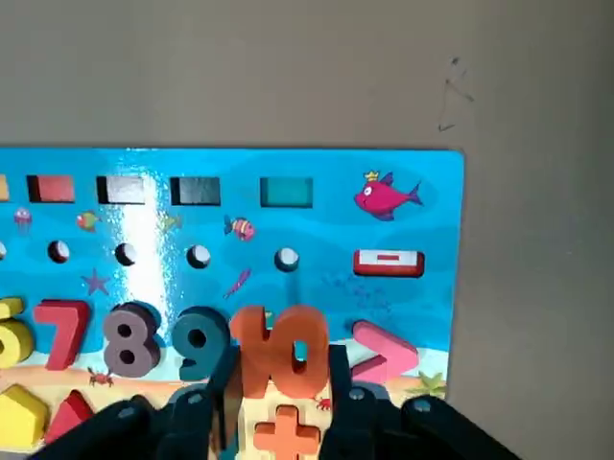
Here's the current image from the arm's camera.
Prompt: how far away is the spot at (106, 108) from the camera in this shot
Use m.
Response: Estimated at 0.182 metres.

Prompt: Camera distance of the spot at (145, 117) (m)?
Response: The camera is 0.181 metres from the spot at (145, 117).

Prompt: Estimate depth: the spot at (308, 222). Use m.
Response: Around 0.179 metres.

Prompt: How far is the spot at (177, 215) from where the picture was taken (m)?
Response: About 0.184 metres.

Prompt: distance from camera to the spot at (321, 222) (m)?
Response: Approximately 0.178 metres.

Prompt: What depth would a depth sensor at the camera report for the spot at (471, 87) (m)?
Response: Roughly 0.163 metres from the viewpoint.

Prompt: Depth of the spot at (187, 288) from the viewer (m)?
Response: About 0.190 metres.

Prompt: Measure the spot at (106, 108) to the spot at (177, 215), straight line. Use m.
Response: About 0.063 metres apart.

